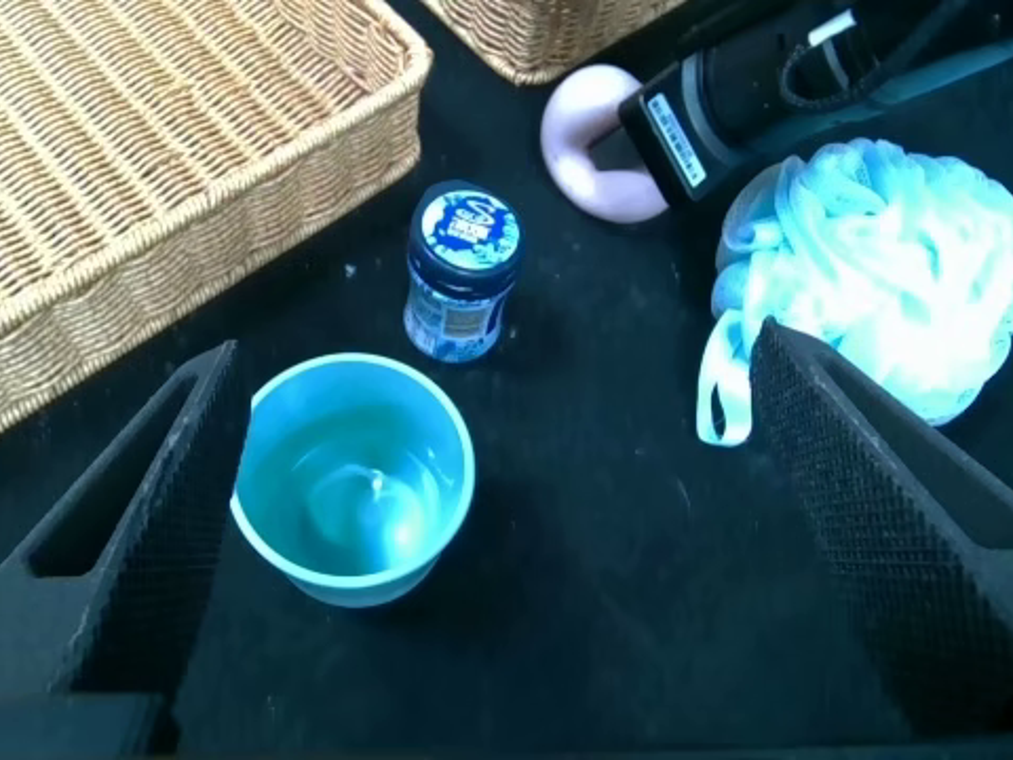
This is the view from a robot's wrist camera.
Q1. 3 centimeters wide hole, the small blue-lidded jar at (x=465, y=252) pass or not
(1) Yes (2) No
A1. 2

